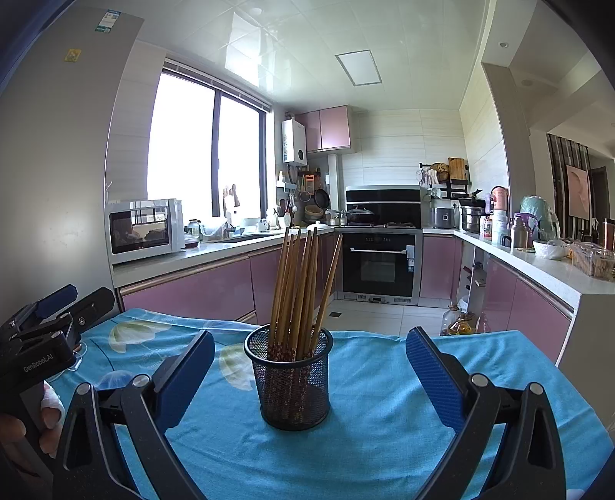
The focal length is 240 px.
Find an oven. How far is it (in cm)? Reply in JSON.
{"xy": [381, 268], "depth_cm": 235.7}
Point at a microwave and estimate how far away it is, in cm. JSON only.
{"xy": [148, 228], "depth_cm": 84.1}
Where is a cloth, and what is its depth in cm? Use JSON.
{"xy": [381, 440], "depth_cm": 18.7}
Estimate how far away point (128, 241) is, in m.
0.77
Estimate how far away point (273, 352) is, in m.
0.25
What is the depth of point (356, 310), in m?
2.31
